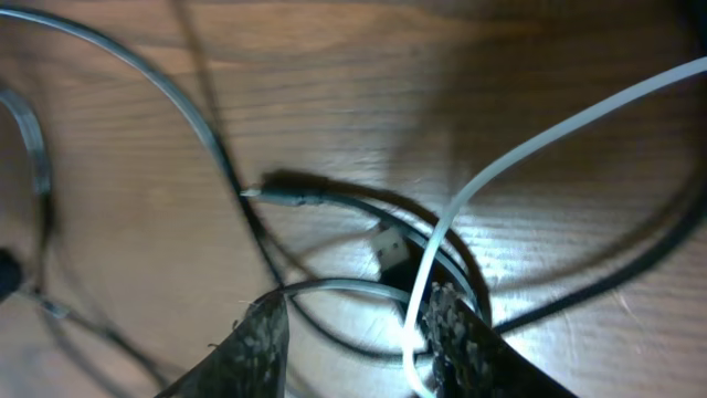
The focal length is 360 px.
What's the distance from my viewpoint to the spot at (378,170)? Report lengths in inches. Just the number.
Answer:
4.9
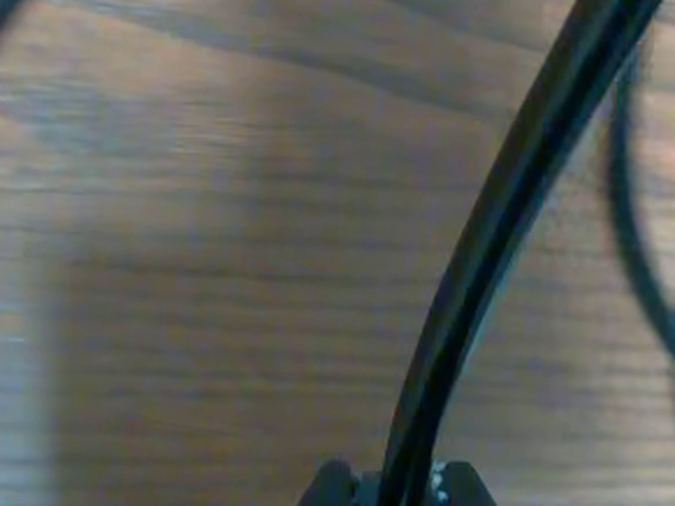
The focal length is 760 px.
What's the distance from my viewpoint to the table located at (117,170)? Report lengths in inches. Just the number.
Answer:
4.8
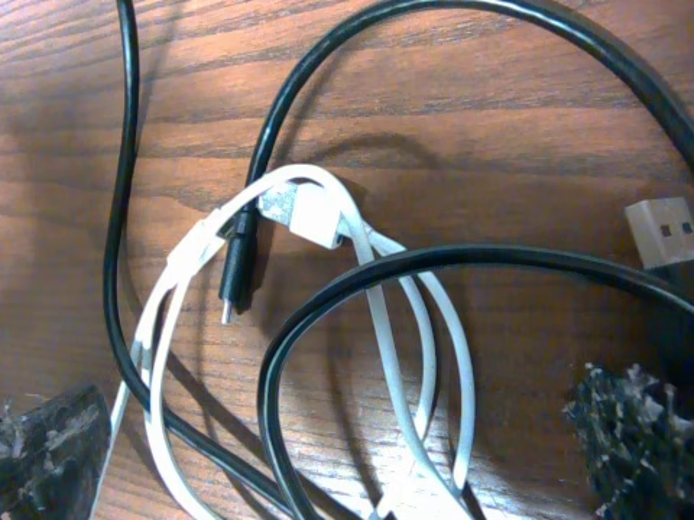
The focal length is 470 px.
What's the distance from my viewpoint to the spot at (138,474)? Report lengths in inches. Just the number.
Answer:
5.8
